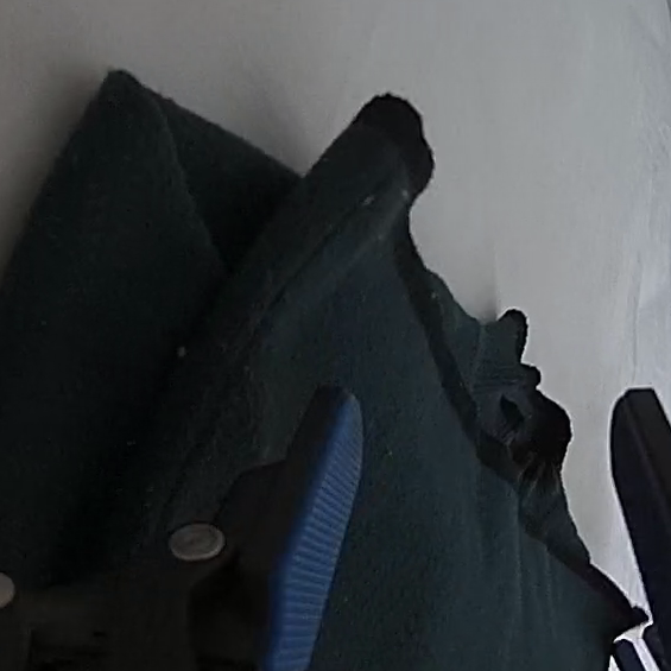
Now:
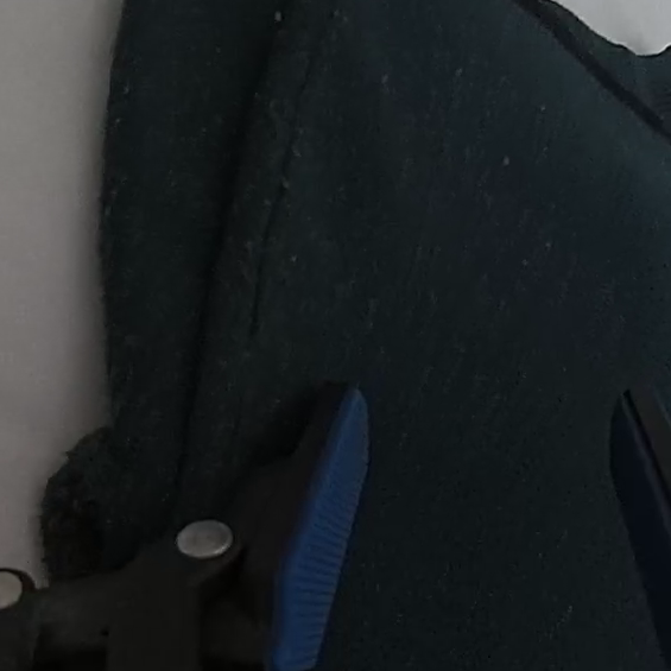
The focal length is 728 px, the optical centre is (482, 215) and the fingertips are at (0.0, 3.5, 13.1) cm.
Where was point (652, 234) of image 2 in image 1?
[423, 567]
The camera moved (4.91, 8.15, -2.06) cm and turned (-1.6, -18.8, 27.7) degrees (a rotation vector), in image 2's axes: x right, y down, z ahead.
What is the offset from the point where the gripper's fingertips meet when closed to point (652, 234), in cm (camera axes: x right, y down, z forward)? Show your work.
Match in image 1: (423, 567)
Lens distortion: too large to triangulate
Estimated depth ≈ 23.1 cm
Right of the camera = (x - centre x) * depth / focal length = (652 - 482) * 23.1 / 728 = 5.4 cm
Down from the camera = (y - centre y) * depth / focal length = (234 - 215) * 23.1 / 728 = 0.6 cm
From the fingertips = (right, down, depth) - fingertips = (5.4, 0.6, 23.1) - (0.0, 3.5, 13.1) = (5.4, -2.9, 10.0) cm
Between the fingers? no
